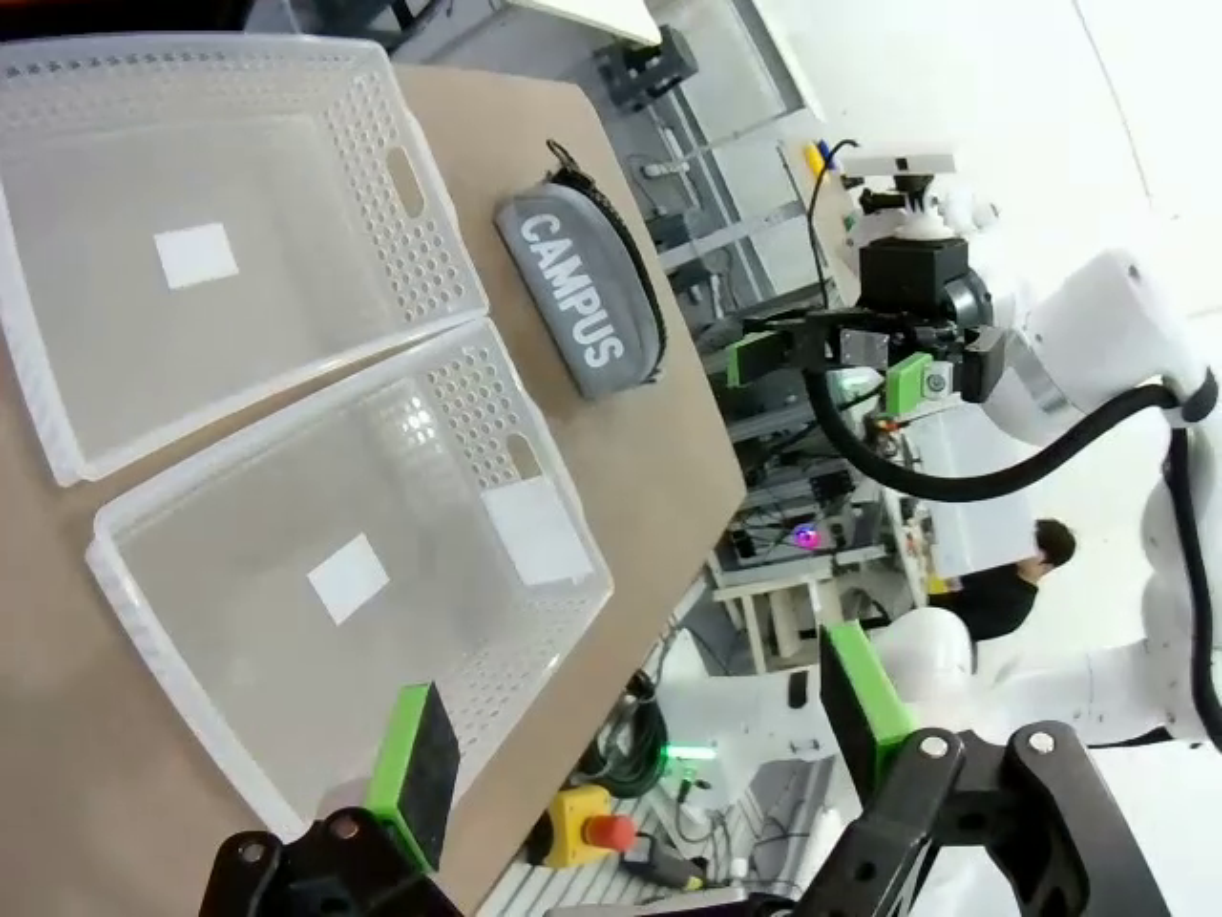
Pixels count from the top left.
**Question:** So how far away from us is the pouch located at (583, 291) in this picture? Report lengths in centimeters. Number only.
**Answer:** 61.6

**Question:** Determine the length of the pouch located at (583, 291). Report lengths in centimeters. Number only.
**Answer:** 20.8

